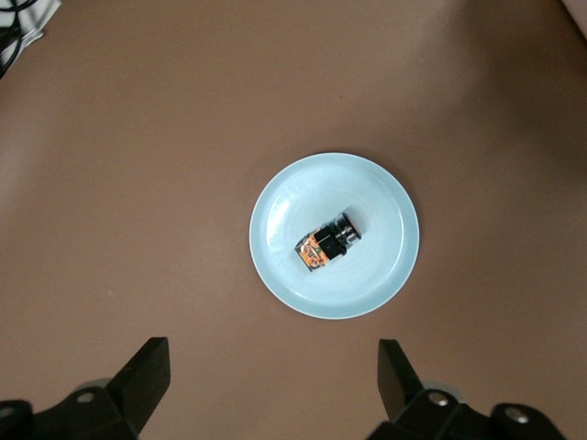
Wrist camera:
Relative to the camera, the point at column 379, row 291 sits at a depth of 0.401 m.
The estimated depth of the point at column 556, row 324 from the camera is 0.395 m.
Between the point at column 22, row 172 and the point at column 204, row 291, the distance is 0.270 m.
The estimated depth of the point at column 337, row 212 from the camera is 0.396 m.
